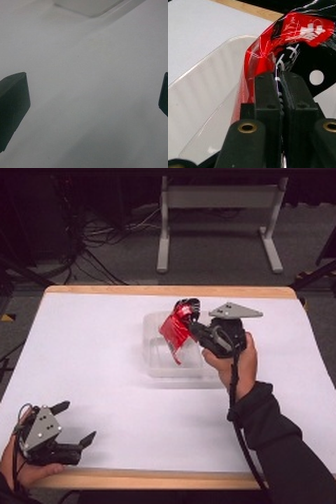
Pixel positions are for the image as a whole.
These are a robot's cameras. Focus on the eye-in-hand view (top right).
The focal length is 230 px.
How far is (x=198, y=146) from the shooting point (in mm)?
203

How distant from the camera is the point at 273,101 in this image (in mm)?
83

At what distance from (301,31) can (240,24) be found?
0.319 m

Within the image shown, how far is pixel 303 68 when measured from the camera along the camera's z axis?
0.123 m

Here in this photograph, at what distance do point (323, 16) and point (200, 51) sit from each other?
290 millimetres

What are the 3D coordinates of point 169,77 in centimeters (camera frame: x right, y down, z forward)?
(-12.2, -1.0, 34.5)

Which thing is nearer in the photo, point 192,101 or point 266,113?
point 266,113

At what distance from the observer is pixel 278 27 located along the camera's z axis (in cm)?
13.3

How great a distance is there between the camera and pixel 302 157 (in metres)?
0.079

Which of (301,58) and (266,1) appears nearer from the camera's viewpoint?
(301,58)

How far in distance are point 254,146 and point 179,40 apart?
38.2cm

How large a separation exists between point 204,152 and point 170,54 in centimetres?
22.5

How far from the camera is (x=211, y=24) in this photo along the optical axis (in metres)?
0.435

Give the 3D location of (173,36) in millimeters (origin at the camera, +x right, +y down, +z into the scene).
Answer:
(-142, -87, 419)

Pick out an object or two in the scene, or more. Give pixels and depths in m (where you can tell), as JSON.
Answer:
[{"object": "packet", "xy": [309, 39], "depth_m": 0.118}, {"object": "clear bin", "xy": [198, 90]}]

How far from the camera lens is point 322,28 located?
11.8 centimetres

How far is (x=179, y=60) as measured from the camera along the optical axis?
1.216ft

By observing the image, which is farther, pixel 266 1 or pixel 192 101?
pixel 266 1
